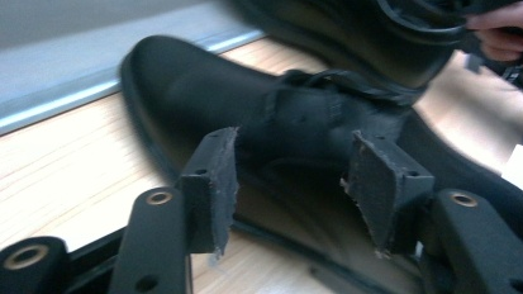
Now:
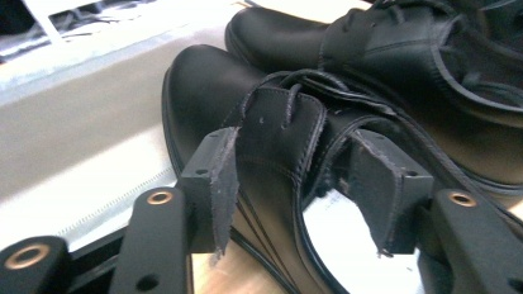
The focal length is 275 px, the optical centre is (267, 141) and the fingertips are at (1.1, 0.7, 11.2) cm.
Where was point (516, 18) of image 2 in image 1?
out of view
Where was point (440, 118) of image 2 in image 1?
[369, 33]
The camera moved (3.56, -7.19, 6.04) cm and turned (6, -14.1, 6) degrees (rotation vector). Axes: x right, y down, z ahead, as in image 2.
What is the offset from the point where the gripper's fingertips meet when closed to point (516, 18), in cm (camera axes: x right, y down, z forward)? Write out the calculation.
Match in image 1: out of view, so can't triangulate
Depth ≈ 16.7 cm
Right of the camera = (x - centre x) * depth / focal length = (516 - 267) * 16.7 / 275 = 15.1 cm
Down from the camera = (y - centre y) * depth / focal length = (18 - 141) * 16.7 / 275 = -7.5 cm
From the fingertips = (right, down, depth) - fingertips = (15.1, -7.5, 16.7) - (1.1, 0.7, 11.2) = (14.0, -8.2, 5.5) cm
Is that point where the fingertips would close? no
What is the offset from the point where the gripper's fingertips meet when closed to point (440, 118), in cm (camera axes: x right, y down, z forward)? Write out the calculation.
Match in image 1: (369, 33)
Lens distortion: small
Corrected for the turn = (369, 33) rotated by (-6, 14.1, -6) degrees = (437, 39)
Shift in y = 39 - 118 = -79 px
Pixels from centre = 39 - 141 = -102 px
Depth = (focal length * move down - pixels from centre * move ahead) / shift = (275 * (-7.19) - (-102) * 6.04) / (-79) = (-1977.25 - (-616.08)) / (-79) = -1361.17 / (-79) = 17.2 cm
Right of the camera = (x - centre x) * depth / focal length = (440 - 267) * 17.2 / 275 = 10.8 cm
Down from the camera = (y - centre y) * depth / focal length = (118 - 141) * 17.2 / 275 = -1.4 cm
From the fingertips = (right, down, depth) - fingertips = (10.8, -1.4, 17.2) - (1.1, 0.7, 11.2) = (9.7, -2.1, 6.0) cm
Is that point where the fingertips would close? no
